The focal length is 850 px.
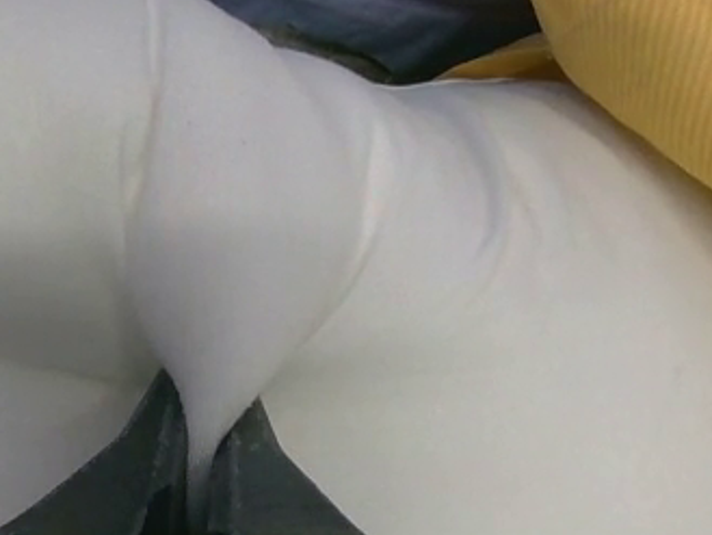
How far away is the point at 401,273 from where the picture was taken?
0.162 metres

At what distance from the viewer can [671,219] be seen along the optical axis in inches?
8.69

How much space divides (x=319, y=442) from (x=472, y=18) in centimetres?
25.2

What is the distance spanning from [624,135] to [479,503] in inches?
4.34

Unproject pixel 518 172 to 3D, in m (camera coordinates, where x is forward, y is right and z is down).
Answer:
(0.194, 0.035, -0.021)

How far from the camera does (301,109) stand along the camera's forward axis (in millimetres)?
154

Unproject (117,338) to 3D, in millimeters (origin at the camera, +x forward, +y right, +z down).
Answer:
(142, -41, 12)

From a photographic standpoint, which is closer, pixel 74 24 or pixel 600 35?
pixel 74 24

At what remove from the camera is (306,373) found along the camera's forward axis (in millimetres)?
154

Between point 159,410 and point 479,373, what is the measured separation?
0.076 m

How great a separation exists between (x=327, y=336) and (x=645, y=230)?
9.7 centimetres

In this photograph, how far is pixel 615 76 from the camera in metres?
0.216

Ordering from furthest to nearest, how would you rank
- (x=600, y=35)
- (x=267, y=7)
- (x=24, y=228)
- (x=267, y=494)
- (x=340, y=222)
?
(x=267, y=7) → (x=600, y=35) → (x=340, y=222) → (x=24, y=228) → (x=267, y=494)

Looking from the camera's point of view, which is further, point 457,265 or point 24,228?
point 457,265

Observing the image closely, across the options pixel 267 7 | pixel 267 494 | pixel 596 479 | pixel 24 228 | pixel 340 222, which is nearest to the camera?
pixel 267 494

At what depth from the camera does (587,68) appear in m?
0.222

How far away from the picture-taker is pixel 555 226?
0.194m

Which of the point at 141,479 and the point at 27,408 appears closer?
the point at 141,479

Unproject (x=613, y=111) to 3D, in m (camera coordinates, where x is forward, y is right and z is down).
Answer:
(0.225, 0.064, -0.039)

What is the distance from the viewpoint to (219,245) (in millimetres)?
139

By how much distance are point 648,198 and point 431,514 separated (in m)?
0.102

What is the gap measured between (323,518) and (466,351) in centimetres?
9.1

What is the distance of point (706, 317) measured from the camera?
0.214 meters
